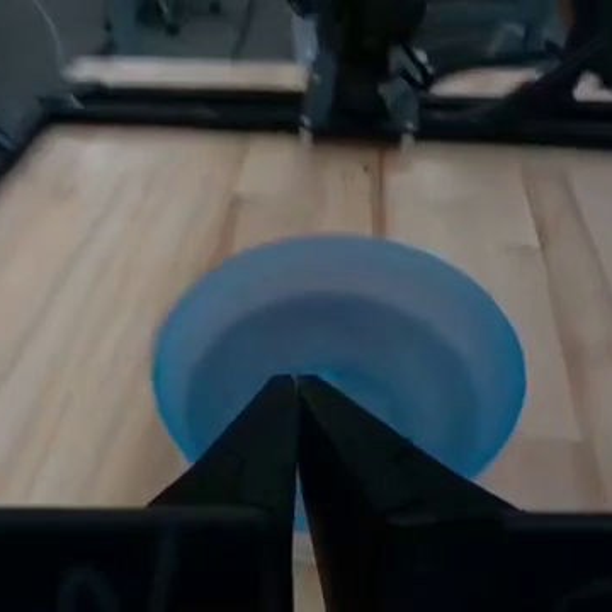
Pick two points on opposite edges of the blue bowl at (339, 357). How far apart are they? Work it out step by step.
Real span ≈ 17.1 cm
Edges: (154, 341), (524, 363)
Span in pixels = √((524 − 154)² + (363 − 341)²) = 371 px
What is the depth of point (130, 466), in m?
0.340
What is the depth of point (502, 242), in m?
0.472
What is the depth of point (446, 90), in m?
0.648
